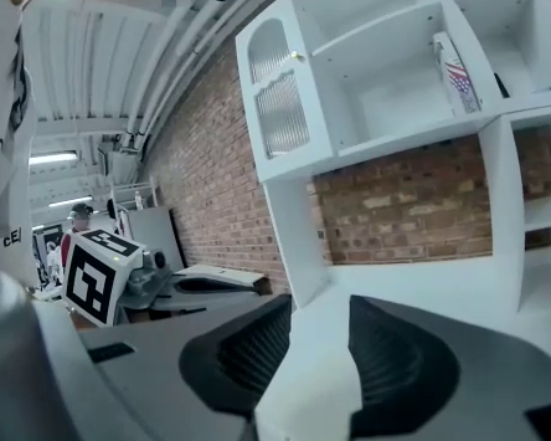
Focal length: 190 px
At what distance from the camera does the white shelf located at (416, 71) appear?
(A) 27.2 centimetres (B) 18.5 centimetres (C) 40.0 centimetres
(C) 40.0 centimetres

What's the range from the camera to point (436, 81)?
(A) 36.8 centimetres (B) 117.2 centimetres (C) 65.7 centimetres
(A) 36.8 centimetres

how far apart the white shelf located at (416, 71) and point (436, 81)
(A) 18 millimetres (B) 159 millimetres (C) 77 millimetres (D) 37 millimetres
(C) 77 millimetres

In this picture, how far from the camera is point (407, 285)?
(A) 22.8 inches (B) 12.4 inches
(A) 22.8 inches

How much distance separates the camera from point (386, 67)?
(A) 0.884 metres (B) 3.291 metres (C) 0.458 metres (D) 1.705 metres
(C) 0.458 metres

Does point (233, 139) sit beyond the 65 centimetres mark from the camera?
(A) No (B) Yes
(B) Yes

